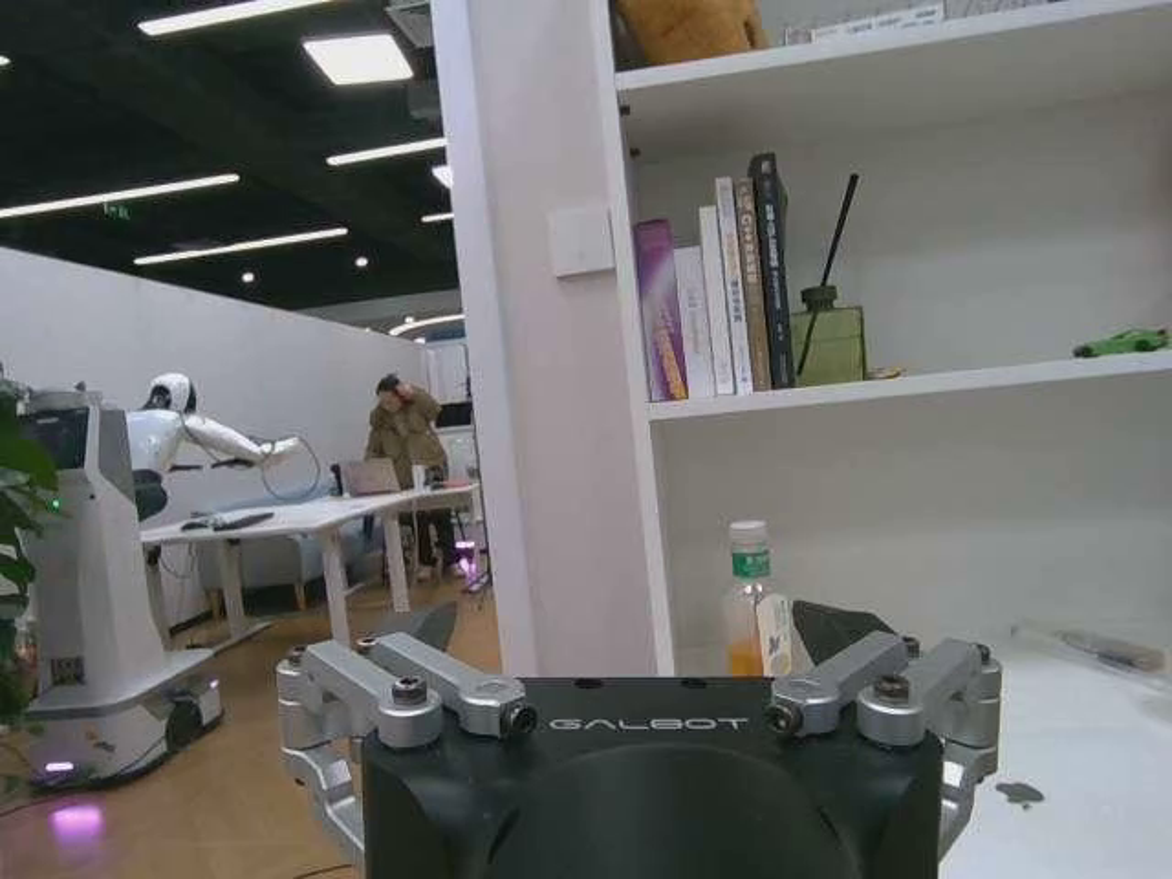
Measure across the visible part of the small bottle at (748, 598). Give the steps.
True span: about 6.2 cm
Endpoints: (724, 600), (783, 596)
Apparent span = sqrt((783 - 724)^2 + (600 - 596)^2) = 59 px
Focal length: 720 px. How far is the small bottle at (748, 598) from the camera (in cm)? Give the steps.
Depth = focal length * true span / apparent span = 720 * 6.2 / 59 = 75.7 cm
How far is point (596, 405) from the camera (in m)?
1.019
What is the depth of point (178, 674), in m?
2.587
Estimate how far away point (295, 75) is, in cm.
548.4
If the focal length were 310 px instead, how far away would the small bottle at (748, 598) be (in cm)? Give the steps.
Depth = focal length * true span / apparent span = 310 * 6.2 / 59 = 32.6 cm
